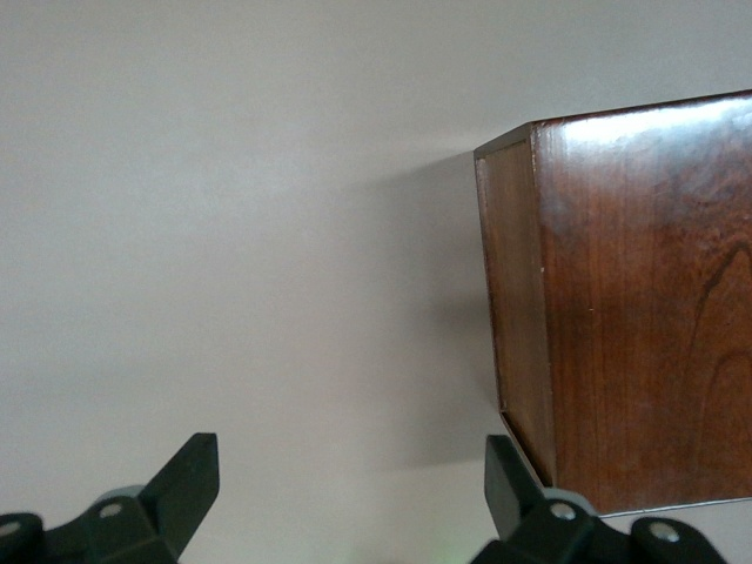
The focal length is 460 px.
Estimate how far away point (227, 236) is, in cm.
57.0
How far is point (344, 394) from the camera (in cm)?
60.9
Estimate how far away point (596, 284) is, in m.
0.36
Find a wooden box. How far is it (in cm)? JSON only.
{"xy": [617, 212], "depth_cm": 35.3}
